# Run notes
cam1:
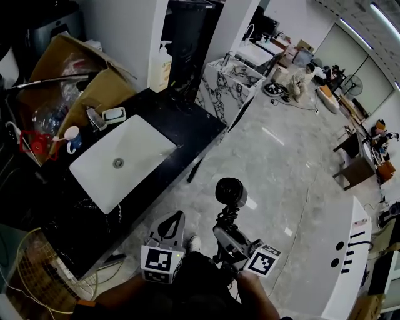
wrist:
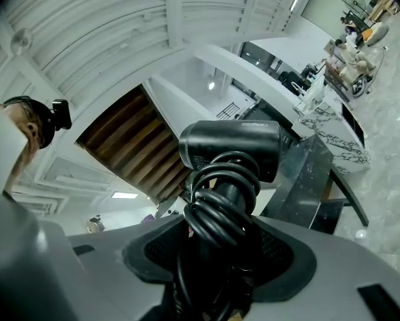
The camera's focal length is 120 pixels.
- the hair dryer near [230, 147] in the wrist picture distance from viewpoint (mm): 117
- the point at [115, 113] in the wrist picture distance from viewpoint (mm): 1505
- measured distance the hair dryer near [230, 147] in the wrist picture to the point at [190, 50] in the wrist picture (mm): 2194
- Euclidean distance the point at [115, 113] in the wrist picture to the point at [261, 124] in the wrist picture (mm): 2030
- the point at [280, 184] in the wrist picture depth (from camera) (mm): 395
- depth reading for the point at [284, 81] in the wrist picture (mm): 1802
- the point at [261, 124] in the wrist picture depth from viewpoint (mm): 112
